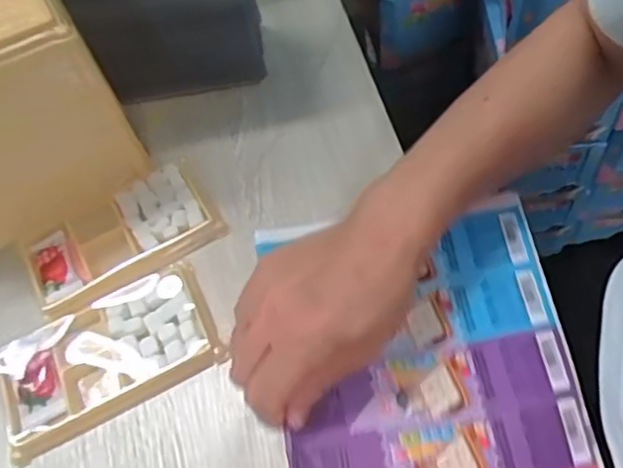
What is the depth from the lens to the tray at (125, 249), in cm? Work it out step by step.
Edges: (36, 290), (204, 194)
Actual span across the line of sight ≈ 13.9 cm
Span in the image = √((204 − 36)² + (290 − 194)²) = 193 px
Focal length ≈ 610 px
Distance from the camera = focal length × actual span ÷ span in the image = 610 × 13.9 ÷ 193 = 43.9 cm
